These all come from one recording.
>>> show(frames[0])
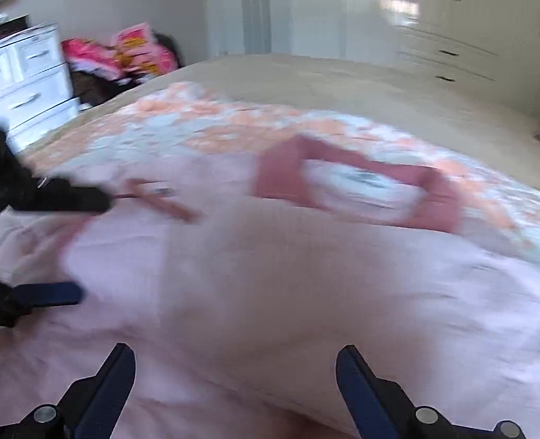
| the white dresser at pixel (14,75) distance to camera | 95.5 cm |
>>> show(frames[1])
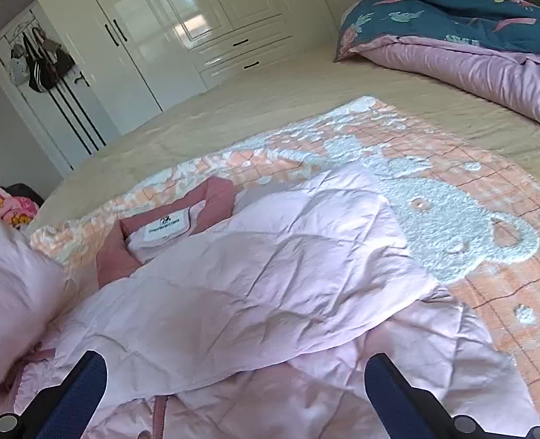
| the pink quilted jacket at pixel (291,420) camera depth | 18.3 cm |
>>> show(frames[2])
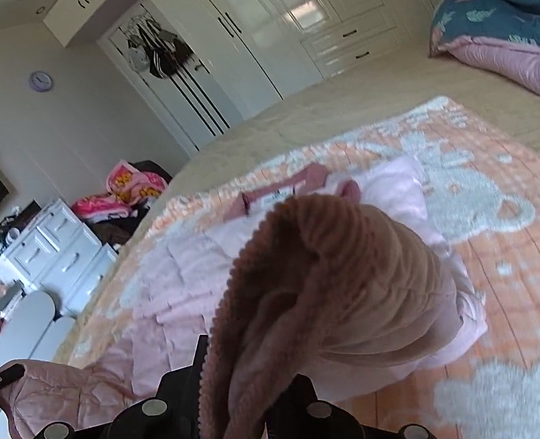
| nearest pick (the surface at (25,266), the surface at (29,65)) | the surface at (25,266) |
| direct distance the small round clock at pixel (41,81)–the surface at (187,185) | 210.0 cm |
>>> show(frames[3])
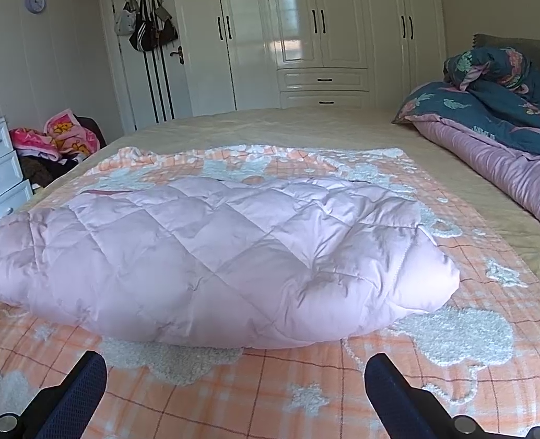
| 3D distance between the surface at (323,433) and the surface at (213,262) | 17.6 cm |
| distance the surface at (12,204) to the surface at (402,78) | 312.3 cm |
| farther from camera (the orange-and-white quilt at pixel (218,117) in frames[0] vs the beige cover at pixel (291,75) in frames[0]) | the beige cover |
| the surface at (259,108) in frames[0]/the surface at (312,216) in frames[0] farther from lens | the surface at (259,108) in frames[0] |
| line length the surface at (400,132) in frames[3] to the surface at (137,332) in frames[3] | 127.2 cm |
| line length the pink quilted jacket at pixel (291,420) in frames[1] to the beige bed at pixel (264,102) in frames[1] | 90.9 cm |
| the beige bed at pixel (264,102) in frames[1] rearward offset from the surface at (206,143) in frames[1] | 13.9 cm |
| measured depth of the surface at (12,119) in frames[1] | 235.5 cm |
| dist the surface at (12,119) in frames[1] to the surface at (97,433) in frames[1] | 344.9 cm |
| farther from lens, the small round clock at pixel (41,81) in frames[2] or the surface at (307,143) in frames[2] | the small round clock at pixel (41,81) in frames[2] |
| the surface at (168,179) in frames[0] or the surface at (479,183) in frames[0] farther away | the surface at (479,183) in frames[0] |
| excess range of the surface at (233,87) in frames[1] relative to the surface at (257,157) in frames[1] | 80.2 cm |
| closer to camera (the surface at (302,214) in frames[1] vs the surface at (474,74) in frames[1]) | the surface at (302,214) in frames[1] |
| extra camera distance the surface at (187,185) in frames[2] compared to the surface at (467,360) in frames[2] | 111.8 cm |
